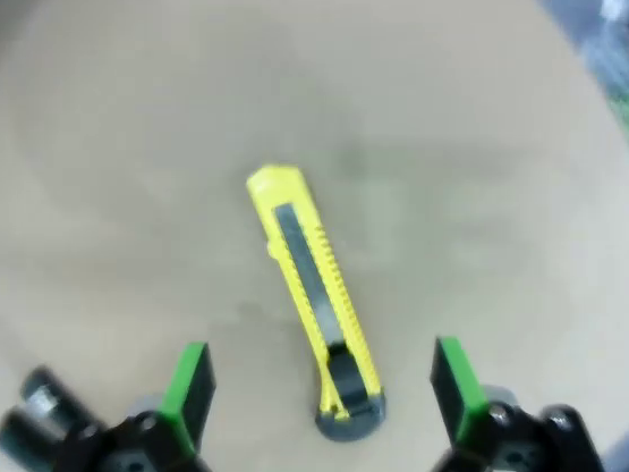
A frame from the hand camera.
Q: Depth of point (353,458) from the viewer?
A: About 215 millimeters
Q: Check whether the distance from the camera to the knife at (314,292) exceeds 100 millimeters. Yes or no?
A: Yes
Q: Is point (45,284) less than 100 millimeters from the camera? Yes or no?
A: No
Q: is point (483,27) closer than 80 millimeters to the camera
Yes or no?
A: No
Q: Could you tell me how far apart point (353,458) and the knife at (314,292) really are?
A: About 111 millimeters
Q: Are the camera and point (490,194) separated by more than 110 millimeters? Yes or no?
A: Yes
Q: Estimate how far from the lens point (108,68) is.
A: About 166 millimeters
